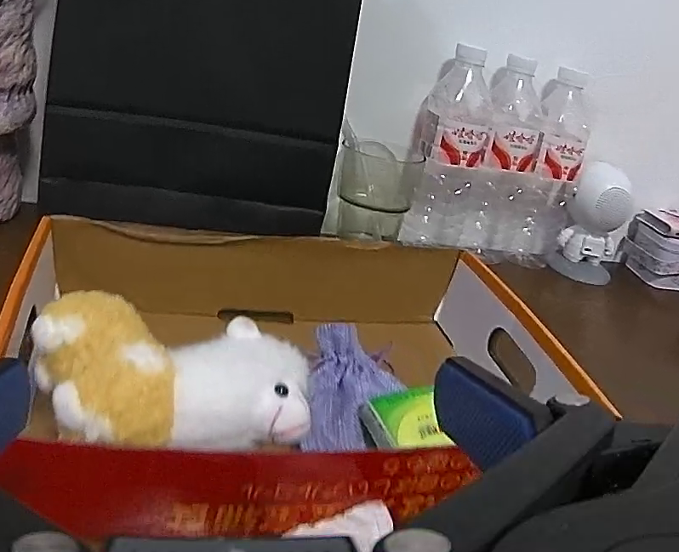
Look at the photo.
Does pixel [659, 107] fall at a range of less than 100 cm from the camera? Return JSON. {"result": true}
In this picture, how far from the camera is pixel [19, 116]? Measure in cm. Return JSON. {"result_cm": 49.4}
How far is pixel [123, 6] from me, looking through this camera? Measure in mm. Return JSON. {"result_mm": 458}
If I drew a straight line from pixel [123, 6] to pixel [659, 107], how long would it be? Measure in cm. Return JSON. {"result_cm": 63.9}
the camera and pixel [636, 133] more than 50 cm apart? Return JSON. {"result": true}
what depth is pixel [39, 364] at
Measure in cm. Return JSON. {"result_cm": 26.0}
